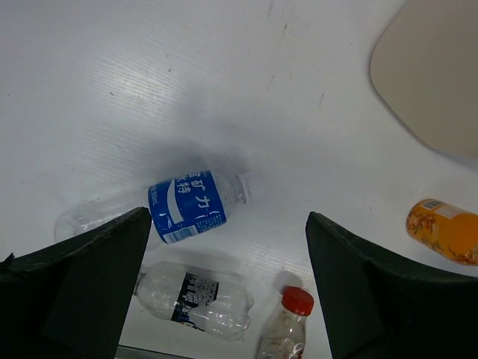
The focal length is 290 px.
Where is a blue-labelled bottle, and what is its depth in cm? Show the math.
Location: (190, 205)
Opposite edges: (151, 186), (165, 242)
Size in pixels = √((165 - 151)² + (242 - 186)²) = 58 px
True size ≈ 5.7 cm
Distance = focal length · true size / size in pixels = 290 · 5.7 / 58 = 28.5 cm
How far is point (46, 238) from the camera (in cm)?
32.5
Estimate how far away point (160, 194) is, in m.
0.285
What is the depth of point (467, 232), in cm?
32.8
